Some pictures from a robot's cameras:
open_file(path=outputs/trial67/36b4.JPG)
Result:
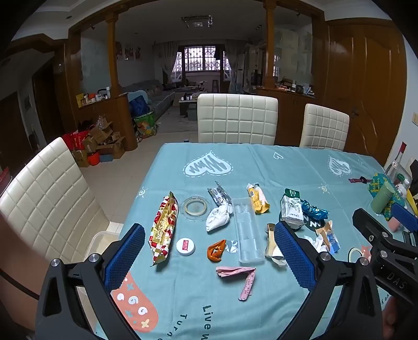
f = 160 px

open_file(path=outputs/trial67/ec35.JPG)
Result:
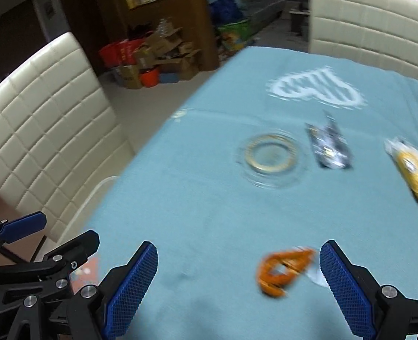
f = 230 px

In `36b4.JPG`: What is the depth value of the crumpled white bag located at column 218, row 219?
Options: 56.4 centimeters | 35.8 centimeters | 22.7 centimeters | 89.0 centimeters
35.8 centimeters
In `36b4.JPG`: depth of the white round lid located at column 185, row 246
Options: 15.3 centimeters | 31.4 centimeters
31.4 centimeters
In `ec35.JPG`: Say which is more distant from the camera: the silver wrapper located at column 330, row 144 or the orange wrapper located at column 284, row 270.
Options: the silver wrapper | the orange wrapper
the silver wrapper
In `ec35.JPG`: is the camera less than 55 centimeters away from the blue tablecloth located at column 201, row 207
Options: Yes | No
Yes
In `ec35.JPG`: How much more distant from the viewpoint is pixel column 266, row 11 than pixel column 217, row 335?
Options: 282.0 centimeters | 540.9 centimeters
282.0 centimeters
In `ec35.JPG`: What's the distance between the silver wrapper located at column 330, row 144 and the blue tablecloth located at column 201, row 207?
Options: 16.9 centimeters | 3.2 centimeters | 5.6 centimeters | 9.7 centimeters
16.9 centimeters
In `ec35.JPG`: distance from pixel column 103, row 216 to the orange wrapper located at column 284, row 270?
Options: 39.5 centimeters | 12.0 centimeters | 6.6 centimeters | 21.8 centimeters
21.8 centimeters
